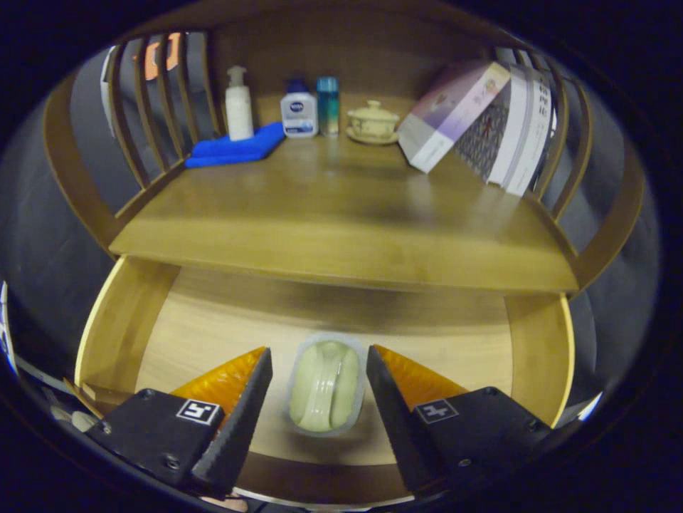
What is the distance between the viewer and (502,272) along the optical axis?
16.0 centimetres

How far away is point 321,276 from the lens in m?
0.155

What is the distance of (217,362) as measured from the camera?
19.9 cm

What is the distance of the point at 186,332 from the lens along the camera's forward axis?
0.217 metres

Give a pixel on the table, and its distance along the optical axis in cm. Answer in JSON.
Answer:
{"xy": [345, 214], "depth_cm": 19.9}

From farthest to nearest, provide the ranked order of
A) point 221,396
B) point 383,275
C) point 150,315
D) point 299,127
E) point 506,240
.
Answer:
point 299,127, point 150,315, point 506,240, point 383,275, point 221,396

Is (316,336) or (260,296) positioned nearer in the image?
(316,336)

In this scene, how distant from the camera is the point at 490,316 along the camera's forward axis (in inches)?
9.79

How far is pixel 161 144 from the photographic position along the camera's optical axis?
20.6 cm

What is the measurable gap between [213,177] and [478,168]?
1.246ft

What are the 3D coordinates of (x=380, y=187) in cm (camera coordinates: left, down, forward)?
(-4.3, -8.4, 23.4)

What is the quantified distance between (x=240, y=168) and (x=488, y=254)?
314 mm

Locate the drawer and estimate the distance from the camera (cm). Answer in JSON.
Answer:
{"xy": [412, 335], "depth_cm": 23.5}

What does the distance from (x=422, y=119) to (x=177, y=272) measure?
1.444ft

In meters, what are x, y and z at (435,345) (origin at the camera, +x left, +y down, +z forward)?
(-0.108, 0.115, 0.226)

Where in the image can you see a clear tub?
[325,385]

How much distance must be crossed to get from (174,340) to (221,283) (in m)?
0.111

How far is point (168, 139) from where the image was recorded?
217 millimetres

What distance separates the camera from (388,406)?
3.55 inches
